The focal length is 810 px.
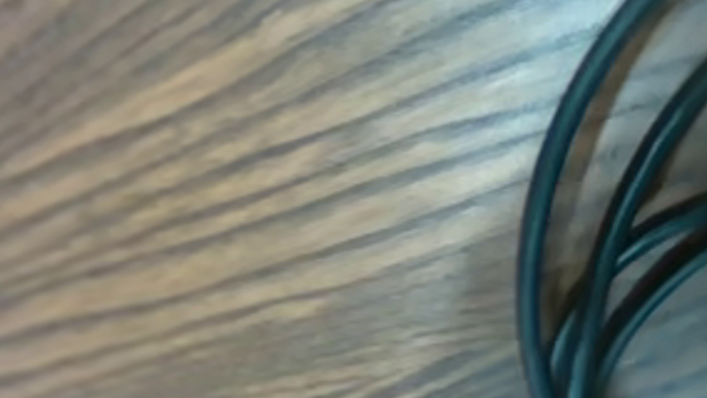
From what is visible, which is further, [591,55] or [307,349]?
[307,349]

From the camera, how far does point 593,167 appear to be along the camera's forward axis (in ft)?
0.448

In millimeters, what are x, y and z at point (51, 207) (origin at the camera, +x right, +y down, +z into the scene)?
(-66, 2, 191)

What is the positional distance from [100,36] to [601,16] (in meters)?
0.102

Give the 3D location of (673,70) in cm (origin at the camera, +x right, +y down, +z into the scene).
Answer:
(5.3, -2.1, 12.7)

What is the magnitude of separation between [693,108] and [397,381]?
7.9 centimetres

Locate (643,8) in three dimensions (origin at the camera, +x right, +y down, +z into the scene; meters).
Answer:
(0.047, -0.031, 0.127)

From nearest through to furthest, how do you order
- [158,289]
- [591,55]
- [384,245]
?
[591,55]
[384,245]
[158,289]

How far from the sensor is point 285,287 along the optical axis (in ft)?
0.556

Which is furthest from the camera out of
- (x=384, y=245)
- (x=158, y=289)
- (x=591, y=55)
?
(x=158, y=289)

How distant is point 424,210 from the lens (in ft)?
0.500

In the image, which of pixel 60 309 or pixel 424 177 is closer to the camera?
pixel 424 177

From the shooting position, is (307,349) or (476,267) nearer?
(476,267)

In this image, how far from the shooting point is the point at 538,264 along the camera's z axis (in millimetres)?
142

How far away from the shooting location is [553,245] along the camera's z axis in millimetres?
143

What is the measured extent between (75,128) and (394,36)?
76 mm

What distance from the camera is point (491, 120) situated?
14.3 centimetres

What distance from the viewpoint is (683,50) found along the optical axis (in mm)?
126

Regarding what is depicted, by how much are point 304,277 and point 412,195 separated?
30 mm

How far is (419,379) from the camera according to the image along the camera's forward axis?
0.161m

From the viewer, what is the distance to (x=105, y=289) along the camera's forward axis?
0.623 feet

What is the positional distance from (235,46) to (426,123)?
0.041 meters
